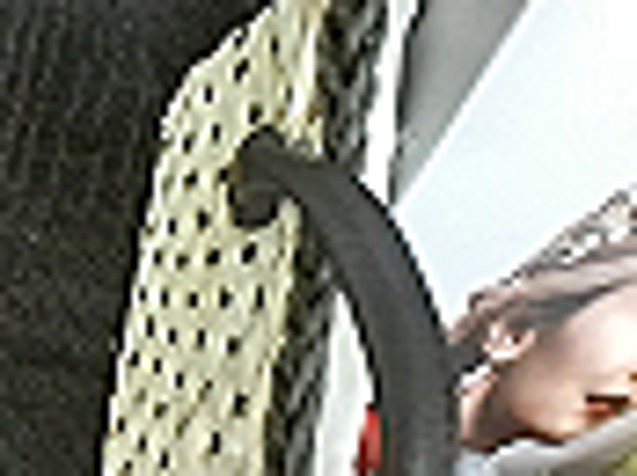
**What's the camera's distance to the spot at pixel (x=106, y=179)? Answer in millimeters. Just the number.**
292

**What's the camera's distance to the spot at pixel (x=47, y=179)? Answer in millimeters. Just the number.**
280

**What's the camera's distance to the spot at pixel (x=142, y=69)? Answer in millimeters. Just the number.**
302

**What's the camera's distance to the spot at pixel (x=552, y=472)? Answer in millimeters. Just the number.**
263

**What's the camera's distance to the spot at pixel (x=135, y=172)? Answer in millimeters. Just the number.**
298

